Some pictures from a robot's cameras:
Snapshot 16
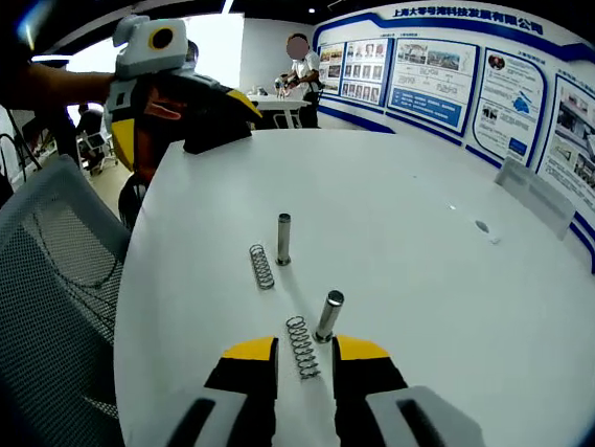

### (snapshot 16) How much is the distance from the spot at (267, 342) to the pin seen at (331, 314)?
2.0 inches.

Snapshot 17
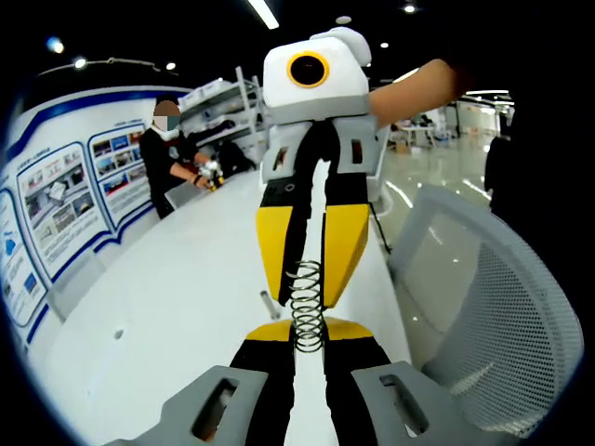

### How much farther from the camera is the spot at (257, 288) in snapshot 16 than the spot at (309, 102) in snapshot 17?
3.3 inches.

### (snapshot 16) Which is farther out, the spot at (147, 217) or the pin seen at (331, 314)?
The spot at (147, 217).

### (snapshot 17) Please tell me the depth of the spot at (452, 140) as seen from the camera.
170.4 inches.

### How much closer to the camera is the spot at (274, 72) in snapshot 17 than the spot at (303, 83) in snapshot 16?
85.5 inches.

